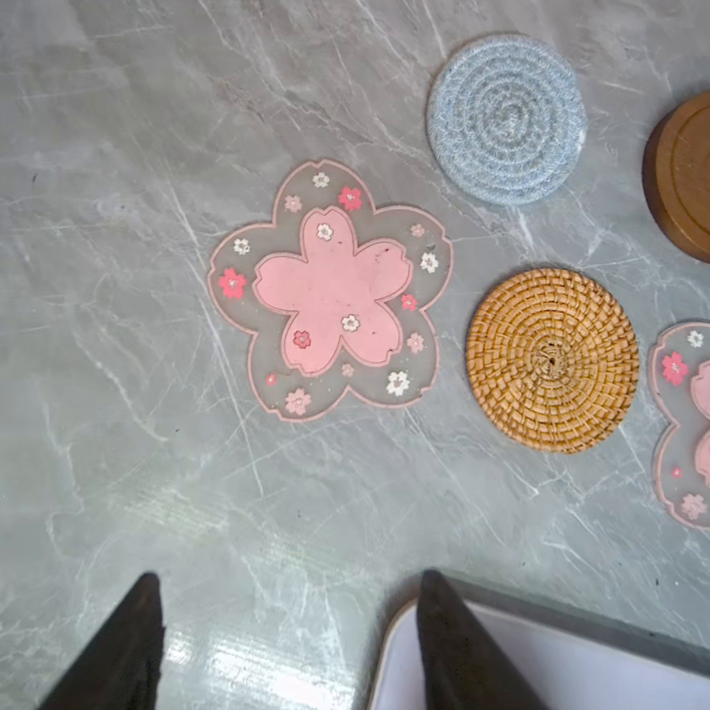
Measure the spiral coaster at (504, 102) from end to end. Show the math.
Actual size: about 10.5 cm
Endpoints: (482, 39), (529, 201)
Size in pixels = sqrt((529 - 482)^2 + (201 - 39)^2) = 169 px
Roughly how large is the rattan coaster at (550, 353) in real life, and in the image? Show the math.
Actual size: about 10.7 cm
Endpoints: (473, 320), (632, 399)
Size in pixels = sqrt((632 - 473)^2 + (399 - 320)^2) = 178 px
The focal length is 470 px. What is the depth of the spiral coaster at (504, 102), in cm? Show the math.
Distance = focal length * actual size / size in pixels = 470 * 10.5 / 169 = 29.2 cm
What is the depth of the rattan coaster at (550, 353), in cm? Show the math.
Distance = focal length * actual size / size in pixels = 470 * 10.7 / 178 = 28.3 cm
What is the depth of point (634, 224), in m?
0.30
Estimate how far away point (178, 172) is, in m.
0.30
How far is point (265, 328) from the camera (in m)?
0.29
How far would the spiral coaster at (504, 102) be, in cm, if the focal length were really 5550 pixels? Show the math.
Distance = focal length * actual size / size in pixels = 5550 * 10.5 / 169 = 344.8 cm
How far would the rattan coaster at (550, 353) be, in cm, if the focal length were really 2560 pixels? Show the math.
Distance = focal length * actual size / size in pixels = 2560 * 10.7 / 178 = 153.9 cm
